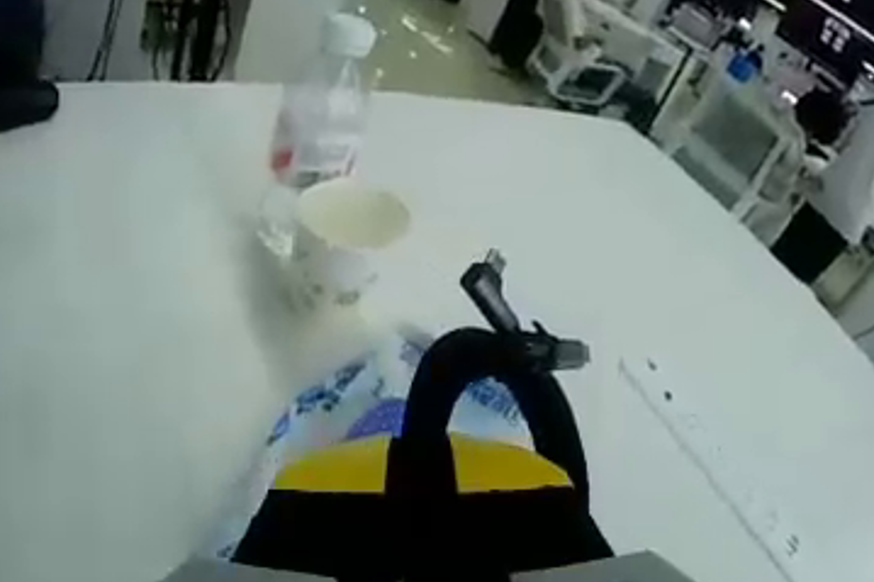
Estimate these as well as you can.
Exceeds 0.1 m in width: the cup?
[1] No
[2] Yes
1
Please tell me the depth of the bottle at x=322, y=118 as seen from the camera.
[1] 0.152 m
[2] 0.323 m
2
